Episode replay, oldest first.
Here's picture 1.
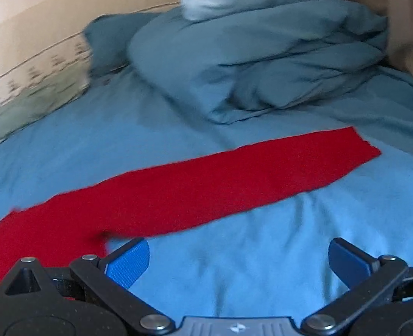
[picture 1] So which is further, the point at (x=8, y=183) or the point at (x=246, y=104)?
The point at (x=8, y=183)
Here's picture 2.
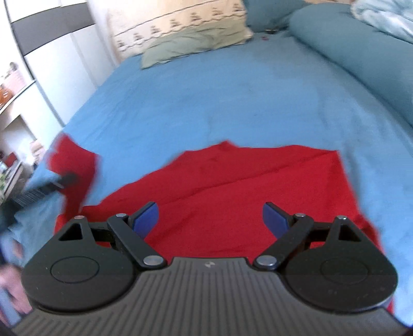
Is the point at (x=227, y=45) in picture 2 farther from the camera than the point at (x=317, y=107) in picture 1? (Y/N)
Y
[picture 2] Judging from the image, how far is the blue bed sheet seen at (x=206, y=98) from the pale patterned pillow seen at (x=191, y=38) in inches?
~23 in
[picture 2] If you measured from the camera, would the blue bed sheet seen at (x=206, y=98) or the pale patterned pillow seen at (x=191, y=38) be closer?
The blue bed sheet
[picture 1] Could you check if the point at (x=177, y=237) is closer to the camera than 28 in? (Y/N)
Y
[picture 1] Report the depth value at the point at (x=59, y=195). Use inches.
~18 in
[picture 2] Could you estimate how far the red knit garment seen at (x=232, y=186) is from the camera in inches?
~11 in
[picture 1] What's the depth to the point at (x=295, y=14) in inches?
~18 in
